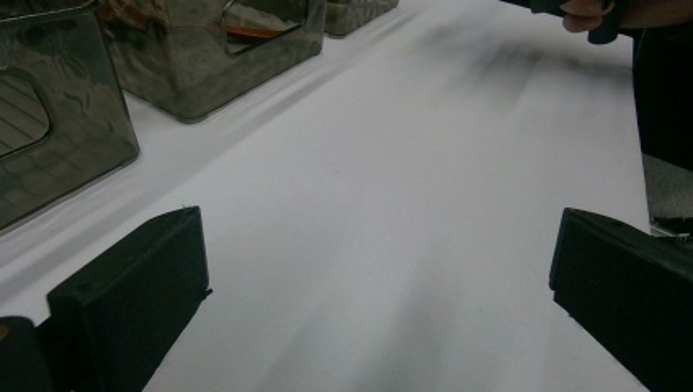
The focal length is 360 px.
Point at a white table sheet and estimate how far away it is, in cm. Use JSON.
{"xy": [383, 178], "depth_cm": 20.8}
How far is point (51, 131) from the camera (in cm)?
14.6
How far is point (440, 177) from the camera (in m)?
0.22
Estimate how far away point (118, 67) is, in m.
0.22
